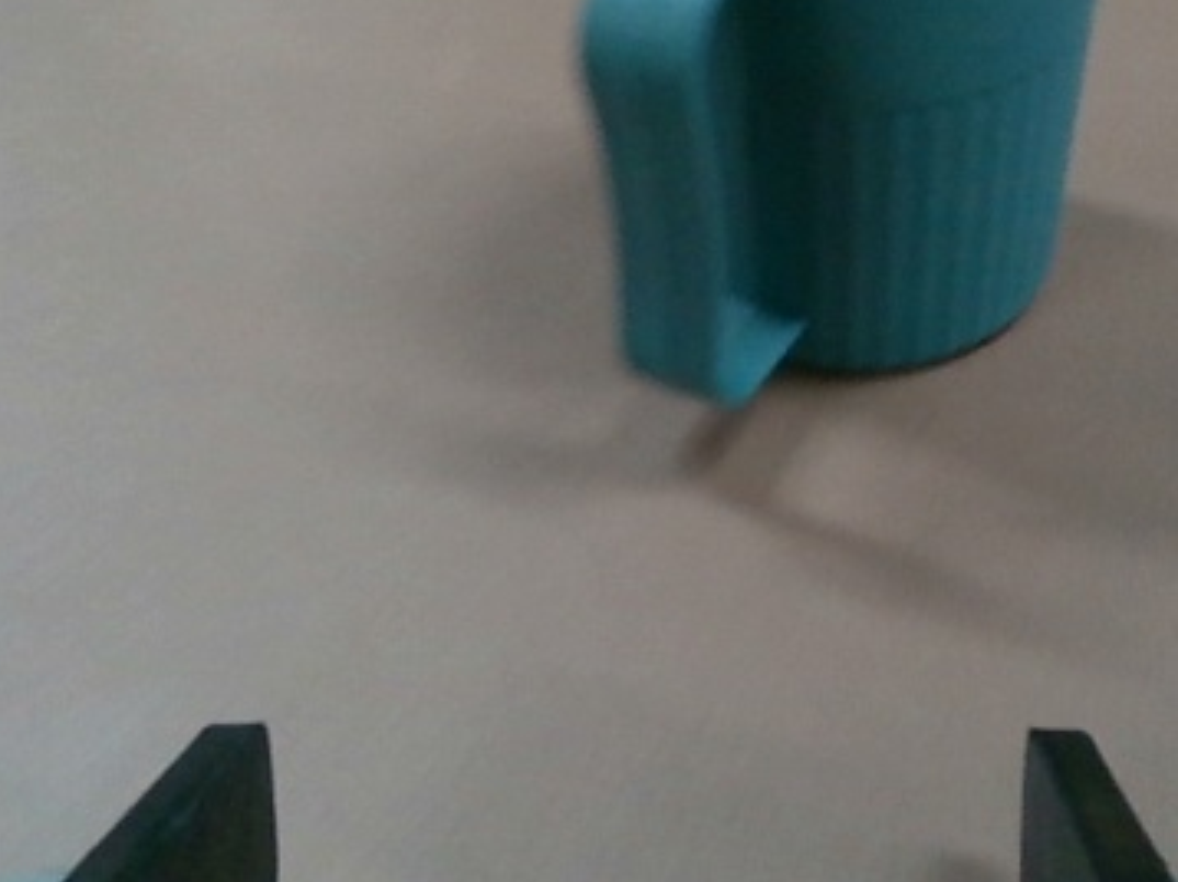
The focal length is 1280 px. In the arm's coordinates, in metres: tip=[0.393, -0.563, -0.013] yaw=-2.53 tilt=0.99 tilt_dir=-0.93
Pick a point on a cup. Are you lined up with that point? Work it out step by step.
Cup: pixel (867, 11)
Going straight down, the gripper lands at: (647, 802)
Gap right in the image ~ 0.034 m
Gap up in the image ~ 0.074 m
Image right, in the arm's axes = (cos(yaw), sin(yaw)) = (cos(-2.53), sin(-2.53)) = (-0.819, -0.574)
Image up, in the arm's axes = (-sin(yaw), cos(yaw)) = (0.574, -0.819)
Move = gap right * image right + gap up * image up = 0.034 * (-0.819, -0.574) + 0.074 * (0.574, -0.819) = (0.015, -0.080) m
Target = tip + move = (0.393, -0.563) + (0.015, -0.080) = (0.408, -0.643) m
Length of the move = sqrt(0.015**2 + (-0.080)**2) = 0.081 m
Lined up (within 0.02 m)? 0.081 >= 0.02, so no
